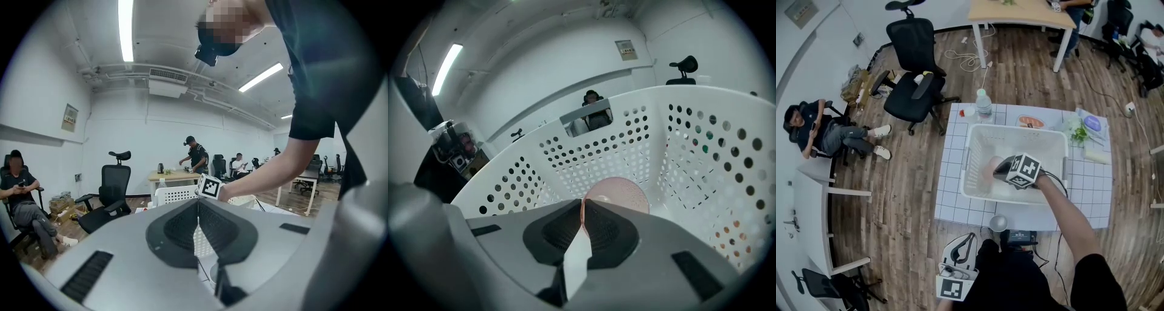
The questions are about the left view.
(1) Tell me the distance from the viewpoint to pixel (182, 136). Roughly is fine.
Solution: 9 ft.
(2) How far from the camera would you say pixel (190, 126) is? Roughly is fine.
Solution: 9 ft.
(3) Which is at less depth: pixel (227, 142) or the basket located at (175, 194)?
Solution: The basket located at (175, 194).
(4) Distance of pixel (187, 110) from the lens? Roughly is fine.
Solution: 9 ft.
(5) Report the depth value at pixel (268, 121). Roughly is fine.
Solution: 13 ft.
